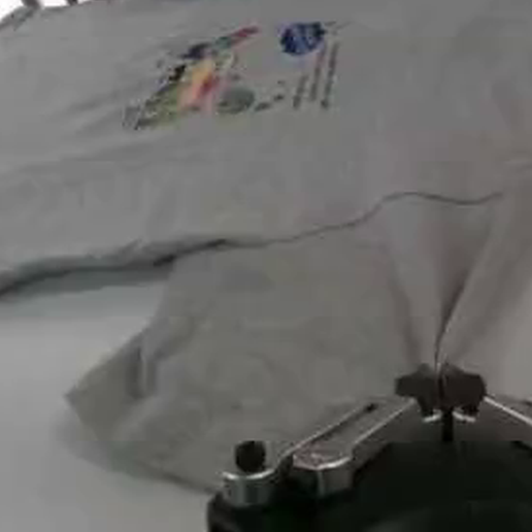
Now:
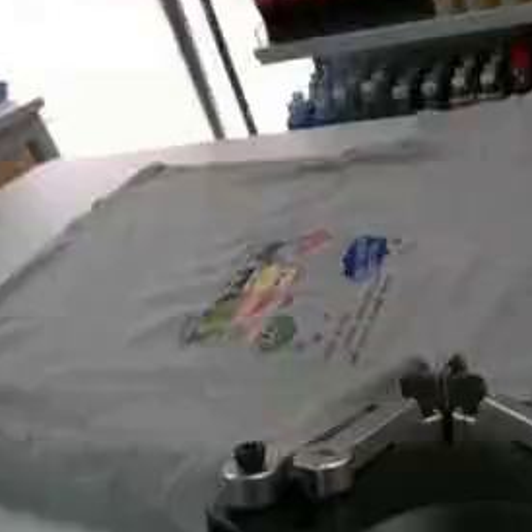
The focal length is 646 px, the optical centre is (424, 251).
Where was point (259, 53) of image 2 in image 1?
out of view
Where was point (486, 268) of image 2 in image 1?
[343, 117]
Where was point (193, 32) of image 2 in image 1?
out of view
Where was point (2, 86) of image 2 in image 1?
out of view
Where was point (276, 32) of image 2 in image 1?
out of view
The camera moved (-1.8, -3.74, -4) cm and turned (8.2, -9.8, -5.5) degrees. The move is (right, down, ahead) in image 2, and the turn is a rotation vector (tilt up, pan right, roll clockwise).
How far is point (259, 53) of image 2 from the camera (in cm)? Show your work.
Same point in image 1: out of view, so can't triangulate
Depth by eye ≈ 156.9 cm
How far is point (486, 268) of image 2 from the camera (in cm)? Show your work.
Same point in image 1: (343, 117)
Lens distortion: small
Corrected for the turn = (343, 117) rotated by (-8.2, 9.8, 5.5) degrees = (463, 210)
Disparity in y = 210 - 268 = -58 px
Pixels from centre = 210 - 251 = -41 px
Depth = (focal length · move down - pixels from centre · move ahead) / disparity = (646 · (-3.74) - (-41) · (-4)) / (-58) = (-2416.04 - 164) / (-58) = -2580.04 / (-58) = 44.5 cm
